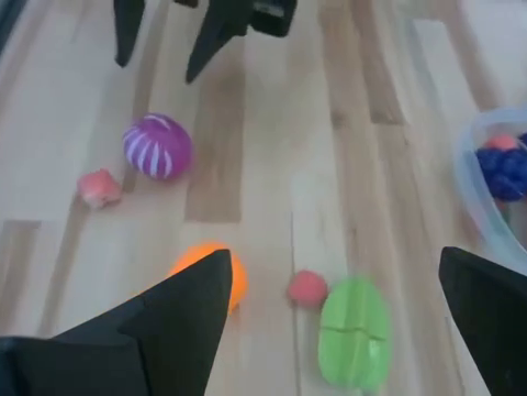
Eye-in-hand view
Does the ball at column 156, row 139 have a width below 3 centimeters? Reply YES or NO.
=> NO.
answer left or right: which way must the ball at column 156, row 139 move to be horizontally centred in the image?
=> right
